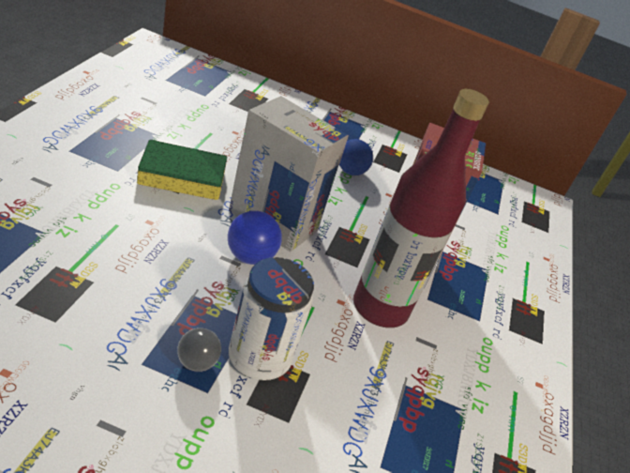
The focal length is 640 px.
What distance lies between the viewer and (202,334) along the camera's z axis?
2.131 feet

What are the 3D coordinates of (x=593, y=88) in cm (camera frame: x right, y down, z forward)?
(49.1, -26.0, 110.3)

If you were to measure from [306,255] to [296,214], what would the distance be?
0.067 meters

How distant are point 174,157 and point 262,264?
31.8 centimetres

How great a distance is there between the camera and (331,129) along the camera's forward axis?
2.573ft

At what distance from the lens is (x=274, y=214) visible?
2.704 ft

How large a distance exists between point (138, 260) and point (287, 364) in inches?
8.95

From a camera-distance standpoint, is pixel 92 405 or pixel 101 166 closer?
pixel 92 405

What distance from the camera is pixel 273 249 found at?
77.5 centimetres

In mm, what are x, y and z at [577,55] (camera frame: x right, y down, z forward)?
(1035, -711, 2469)

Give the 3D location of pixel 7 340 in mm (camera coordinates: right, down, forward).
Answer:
(-302, 102, 645)

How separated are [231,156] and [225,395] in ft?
1.391

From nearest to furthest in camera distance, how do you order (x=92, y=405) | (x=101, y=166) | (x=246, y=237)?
1. (x=92, y=405)
2. (x=246, y=237)
3. (x=101, y=166)

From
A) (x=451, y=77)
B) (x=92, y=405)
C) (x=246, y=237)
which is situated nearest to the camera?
(x=92, y=405)

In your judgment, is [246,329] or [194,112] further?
[194,112]

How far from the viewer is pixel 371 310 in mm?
766

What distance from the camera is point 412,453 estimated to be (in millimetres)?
652

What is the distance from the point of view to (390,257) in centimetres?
71.4

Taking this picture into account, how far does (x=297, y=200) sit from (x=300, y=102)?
15.85 inches

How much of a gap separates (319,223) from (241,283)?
0.154 m

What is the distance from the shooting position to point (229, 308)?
2.436 feet

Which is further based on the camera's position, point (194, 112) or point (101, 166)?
point (194, 112)

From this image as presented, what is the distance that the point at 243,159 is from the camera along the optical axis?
81.2 centimetres
